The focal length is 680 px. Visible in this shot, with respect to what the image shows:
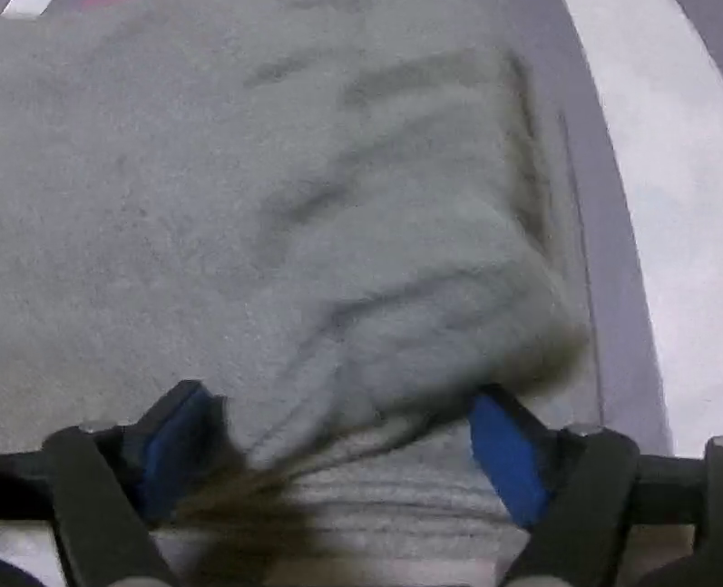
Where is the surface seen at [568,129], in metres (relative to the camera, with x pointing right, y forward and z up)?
(0.079, 0.243, 0.061)

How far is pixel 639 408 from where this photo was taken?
167mm

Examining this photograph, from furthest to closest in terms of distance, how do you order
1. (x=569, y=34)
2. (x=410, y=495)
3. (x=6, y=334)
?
(x=569, y=34), (x=6, y=334), (x=410, y=495)

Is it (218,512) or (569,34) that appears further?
(569,34)

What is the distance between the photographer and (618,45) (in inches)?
10.81

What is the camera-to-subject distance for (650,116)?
24.0cm

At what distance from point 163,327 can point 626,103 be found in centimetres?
19.3

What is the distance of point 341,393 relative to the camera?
0.144 m

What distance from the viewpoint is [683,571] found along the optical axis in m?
0.059

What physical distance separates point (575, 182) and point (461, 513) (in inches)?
5.24

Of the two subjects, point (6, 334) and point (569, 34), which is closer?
point (6, 334)

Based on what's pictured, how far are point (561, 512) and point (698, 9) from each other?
0.306 metres

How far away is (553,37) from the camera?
287 mm

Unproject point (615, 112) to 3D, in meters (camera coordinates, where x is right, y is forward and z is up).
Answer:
(0.100, 0.245, 0.070)

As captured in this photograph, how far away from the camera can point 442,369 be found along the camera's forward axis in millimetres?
141

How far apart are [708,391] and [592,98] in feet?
0.446

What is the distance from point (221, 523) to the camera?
14.3cm

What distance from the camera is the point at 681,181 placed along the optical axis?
21.5 cm

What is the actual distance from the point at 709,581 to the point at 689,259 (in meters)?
0.159

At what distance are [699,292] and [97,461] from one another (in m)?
0.172

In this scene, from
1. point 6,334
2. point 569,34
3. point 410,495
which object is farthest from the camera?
point 569,34

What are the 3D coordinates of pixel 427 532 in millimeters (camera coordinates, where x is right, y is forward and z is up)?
(14, 137, -51)

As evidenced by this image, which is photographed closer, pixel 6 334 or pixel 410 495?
pixel 410 495
